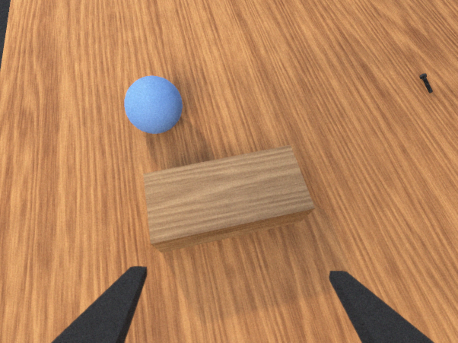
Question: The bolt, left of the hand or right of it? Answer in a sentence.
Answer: For the bolt, it's right.

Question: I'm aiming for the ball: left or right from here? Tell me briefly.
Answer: The ball? left.

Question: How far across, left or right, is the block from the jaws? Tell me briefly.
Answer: Close to 0.4 cm to the left.

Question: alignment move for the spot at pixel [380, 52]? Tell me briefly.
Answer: Approximately 14.4 cm to the right and 9.8 cm up.

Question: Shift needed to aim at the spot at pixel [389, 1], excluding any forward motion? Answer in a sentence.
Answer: Shift it 17.3 cm to the right and 15.4 cm up.

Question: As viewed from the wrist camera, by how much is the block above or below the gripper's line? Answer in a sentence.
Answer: That's 0.7 cm up, gripper frame.

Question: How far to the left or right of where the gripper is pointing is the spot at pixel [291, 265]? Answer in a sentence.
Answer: My estimate is 3.9 cm to the right.

